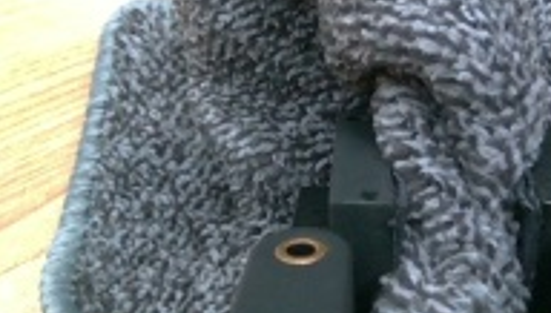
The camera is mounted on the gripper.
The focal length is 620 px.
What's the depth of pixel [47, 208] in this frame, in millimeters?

125 mm

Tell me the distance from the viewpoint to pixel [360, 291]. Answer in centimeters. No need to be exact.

8 cm

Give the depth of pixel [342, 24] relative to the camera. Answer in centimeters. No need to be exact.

8 cm

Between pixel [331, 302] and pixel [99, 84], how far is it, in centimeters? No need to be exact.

8 cm

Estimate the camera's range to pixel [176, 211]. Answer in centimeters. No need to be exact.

10 cm

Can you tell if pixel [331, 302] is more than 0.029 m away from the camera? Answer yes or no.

yes

